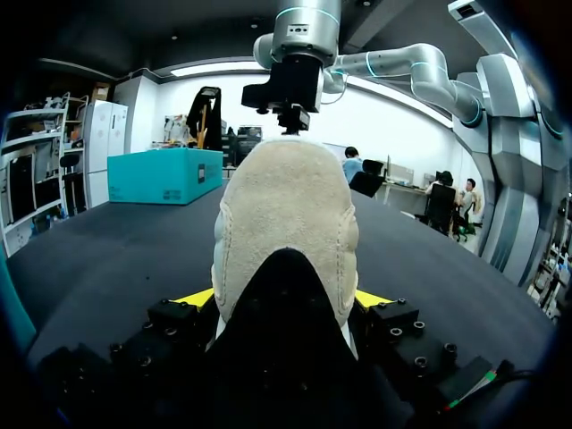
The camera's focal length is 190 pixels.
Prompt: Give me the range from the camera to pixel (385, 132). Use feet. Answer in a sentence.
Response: Its depth is about 9.7 feet.

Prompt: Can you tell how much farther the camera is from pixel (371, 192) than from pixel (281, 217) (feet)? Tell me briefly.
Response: Looks like 6.6 feet.

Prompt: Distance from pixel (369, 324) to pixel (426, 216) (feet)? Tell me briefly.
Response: Close to 11.6 feet.

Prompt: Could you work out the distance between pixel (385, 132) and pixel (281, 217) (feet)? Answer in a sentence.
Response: It's about 12.5 feet.

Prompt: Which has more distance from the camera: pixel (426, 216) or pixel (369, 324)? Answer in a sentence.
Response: It's pixel (426, 216).

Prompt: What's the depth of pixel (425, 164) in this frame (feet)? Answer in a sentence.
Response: The depth is 10.4 feet.

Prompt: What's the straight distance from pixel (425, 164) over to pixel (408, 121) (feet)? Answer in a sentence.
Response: I get 3.3 feet.

